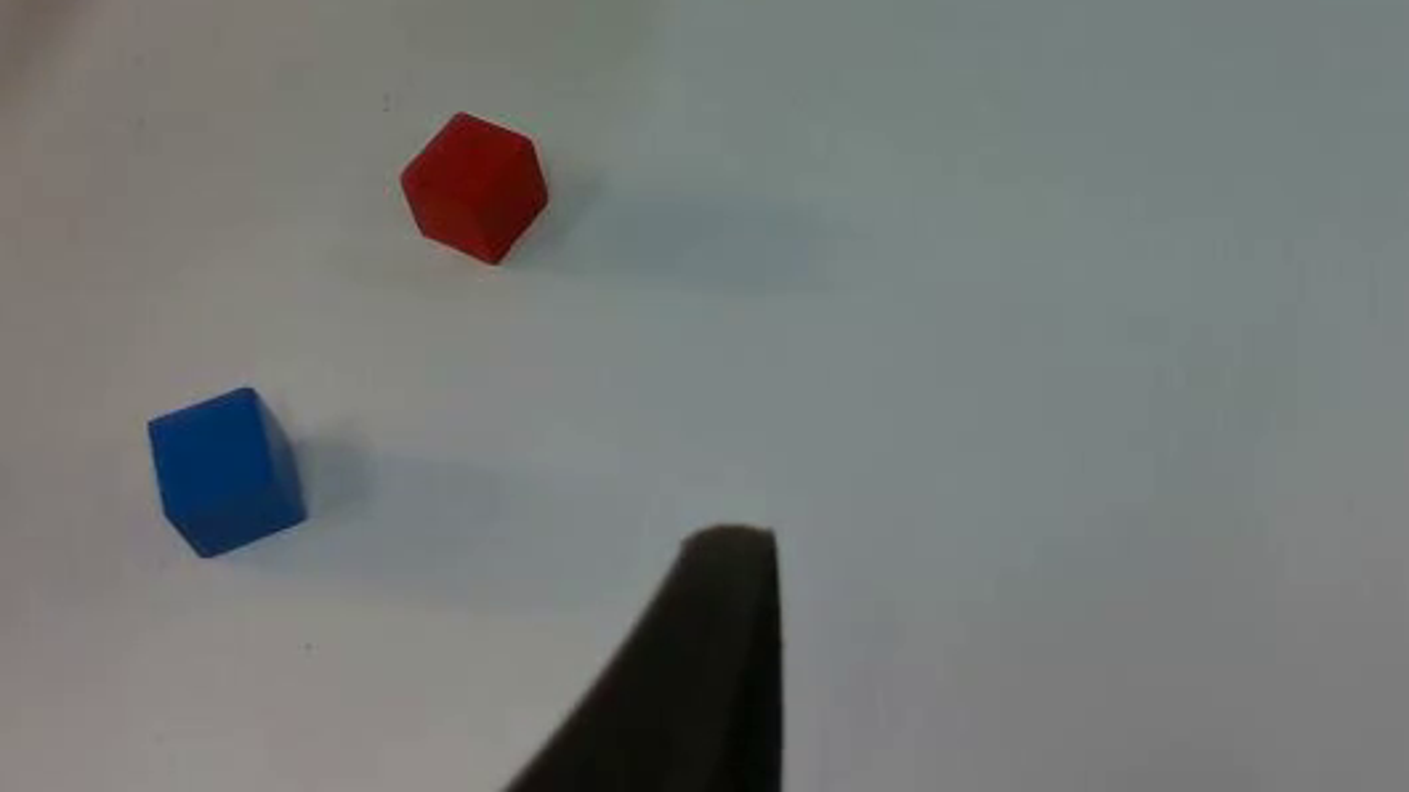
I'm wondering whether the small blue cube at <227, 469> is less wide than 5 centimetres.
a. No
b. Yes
b.
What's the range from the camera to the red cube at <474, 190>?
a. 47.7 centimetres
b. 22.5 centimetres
a.
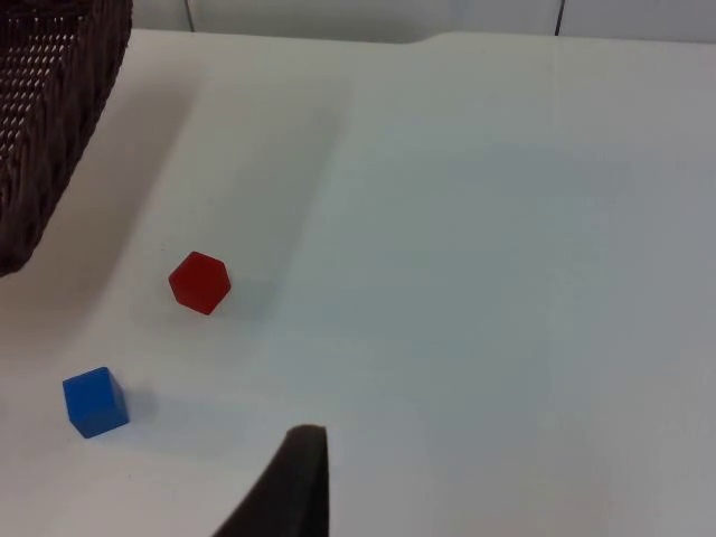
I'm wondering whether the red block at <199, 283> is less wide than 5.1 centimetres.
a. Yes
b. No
a.
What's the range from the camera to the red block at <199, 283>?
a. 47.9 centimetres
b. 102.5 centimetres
a.
